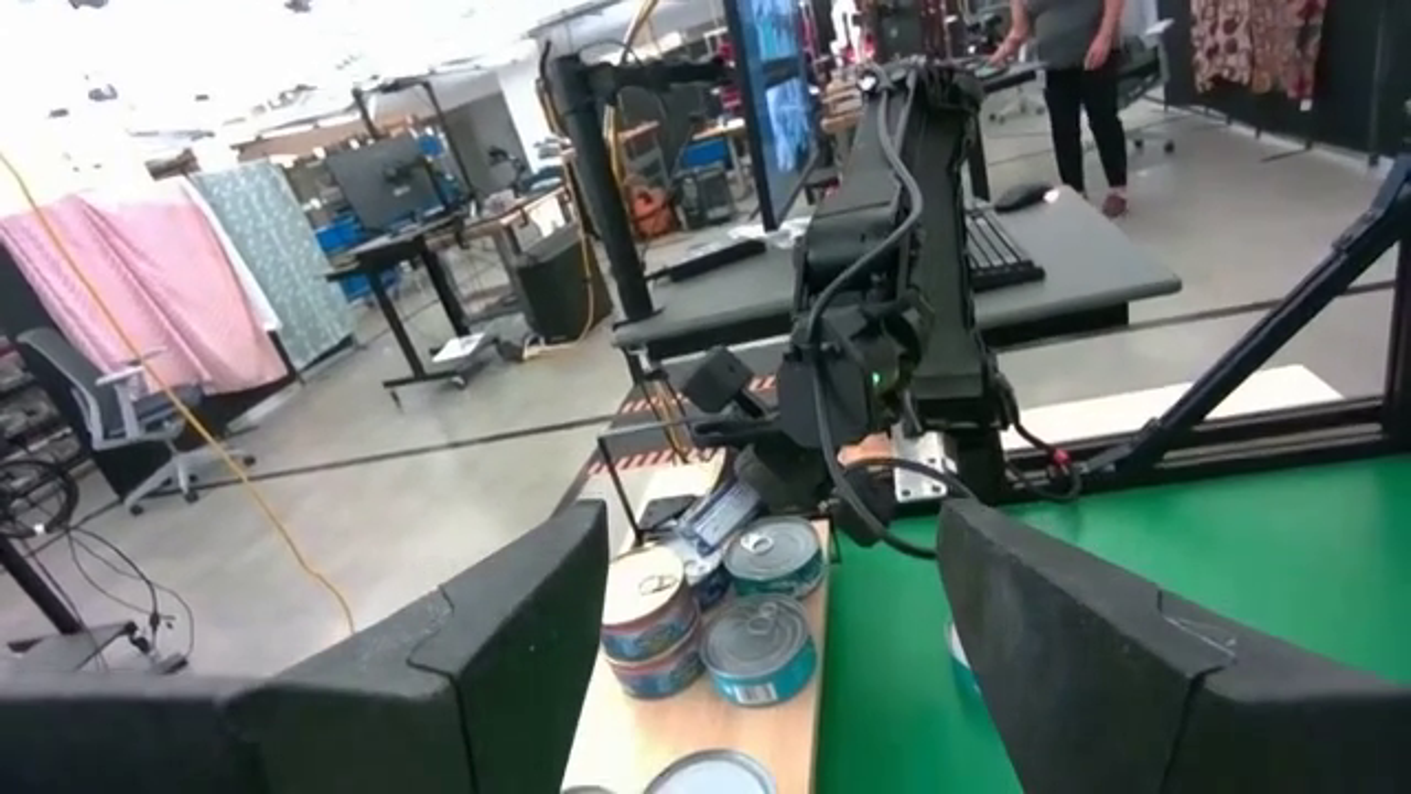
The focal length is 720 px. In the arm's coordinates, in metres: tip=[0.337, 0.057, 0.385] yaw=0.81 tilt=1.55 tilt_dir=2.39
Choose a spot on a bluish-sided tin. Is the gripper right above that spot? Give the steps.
Bluish-sided tin: at (757, 647)
Spot straight below the gripper: below the image
Offset right in the image ≈ -0.065 m
Offset up in the image ≈ 0.330 m
Image right, in the arm's axes = (cos(yaw), sin(yaw)) = (cos(0.81), sin(0.81)) = (0.689, 0.724)
Image up, in the arm's axes = (-sin(yaw), cos(yaw)) = (-0.724, 0.689)
Move = offset right × image right + offset up × image up = -0.065 × (0.689, 0.724) + 0.330 × (-0.724, 0.689) = (-0.284, 0.180) m
New position = tip + move = (0.337, 0.057) + (-0.284, 0.180) = (0.053, 0.237) m
Length of the move = √((-0.284)² + 0.180²) = 0.336 m
Lined up (within 0.02 m)? 0.336 ≥ 0.02, so no
